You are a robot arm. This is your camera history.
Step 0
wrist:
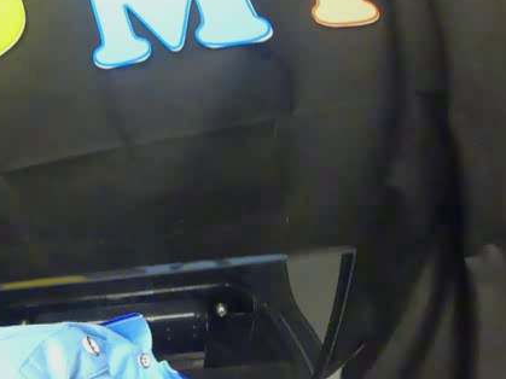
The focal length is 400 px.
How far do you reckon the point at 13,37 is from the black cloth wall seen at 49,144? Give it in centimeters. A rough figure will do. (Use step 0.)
28
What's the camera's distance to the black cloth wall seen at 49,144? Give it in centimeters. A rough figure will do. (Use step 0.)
73
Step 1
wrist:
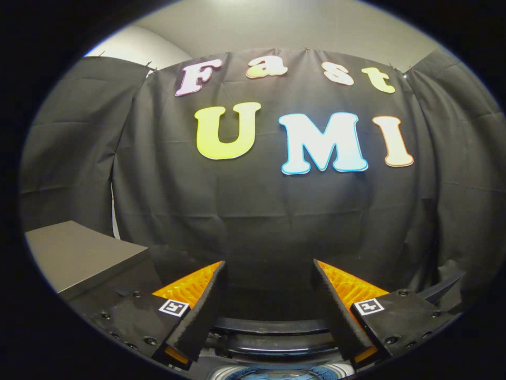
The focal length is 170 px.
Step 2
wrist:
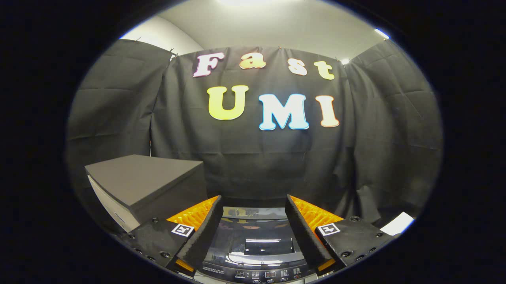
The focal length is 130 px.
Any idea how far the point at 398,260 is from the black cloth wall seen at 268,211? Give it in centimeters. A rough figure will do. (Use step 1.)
71
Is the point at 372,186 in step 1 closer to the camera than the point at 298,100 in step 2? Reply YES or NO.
YES.
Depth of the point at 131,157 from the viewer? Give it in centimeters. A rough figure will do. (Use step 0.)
78
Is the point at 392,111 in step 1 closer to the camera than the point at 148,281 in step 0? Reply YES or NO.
NO.
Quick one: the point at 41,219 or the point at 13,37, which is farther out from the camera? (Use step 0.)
point at 41,219
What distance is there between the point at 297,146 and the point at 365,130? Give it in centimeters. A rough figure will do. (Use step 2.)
59
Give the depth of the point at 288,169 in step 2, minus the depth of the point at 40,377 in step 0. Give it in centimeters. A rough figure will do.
80
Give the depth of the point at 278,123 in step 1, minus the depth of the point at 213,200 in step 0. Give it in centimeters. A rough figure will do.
-15
